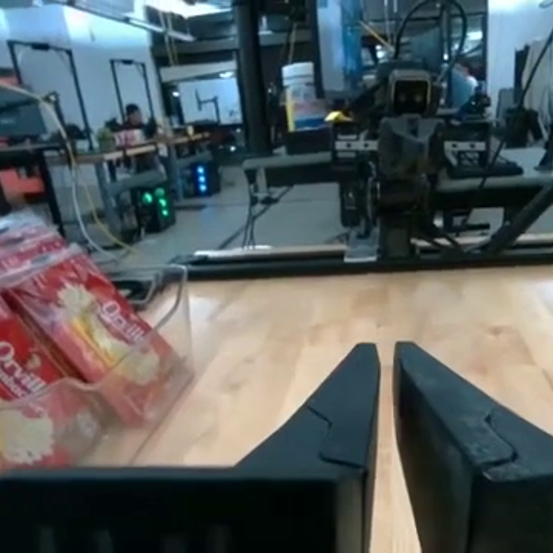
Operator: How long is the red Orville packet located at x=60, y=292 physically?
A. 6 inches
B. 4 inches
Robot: A
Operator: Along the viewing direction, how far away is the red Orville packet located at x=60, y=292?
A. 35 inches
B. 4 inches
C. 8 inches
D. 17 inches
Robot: D
